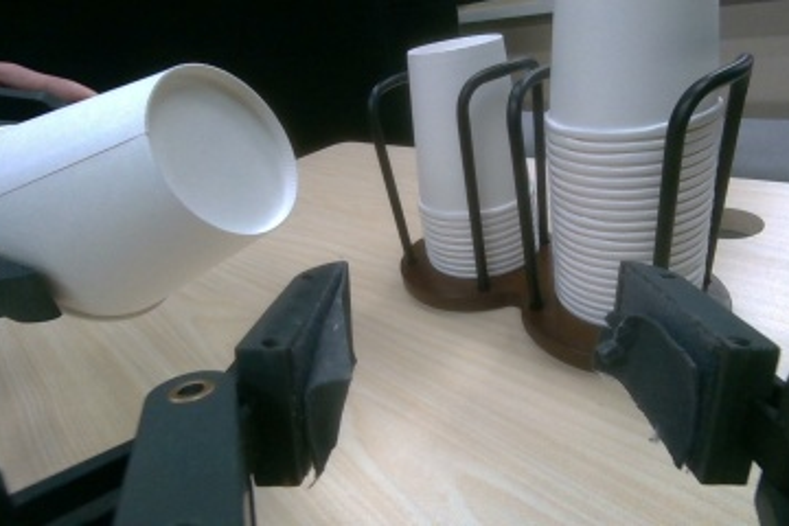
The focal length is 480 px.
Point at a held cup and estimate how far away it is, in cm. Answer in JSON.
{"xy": [119, 220], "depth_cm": 13.5}
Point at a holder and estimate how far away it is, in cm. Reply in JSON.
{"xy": [470, 288], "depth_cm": 29.1}
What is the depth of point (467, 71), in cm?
24.5
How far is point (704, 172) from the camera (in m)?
0.20
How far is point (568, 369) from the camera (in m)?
0.23
